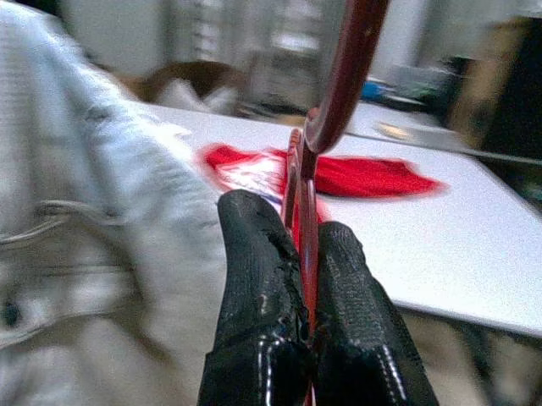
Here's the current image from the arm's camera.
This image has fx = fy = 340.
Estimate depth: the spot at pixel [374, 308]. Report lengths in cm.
6.1 cm.
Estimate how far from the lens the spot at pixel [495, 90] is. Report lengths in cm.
86.6 cm.
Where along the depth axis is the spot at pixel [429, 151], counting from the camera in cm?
79.0 cm.
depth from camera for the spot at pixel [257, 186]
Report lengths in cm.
57.6 cm.
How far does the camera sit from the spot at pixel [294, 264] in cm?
6.9 cm.
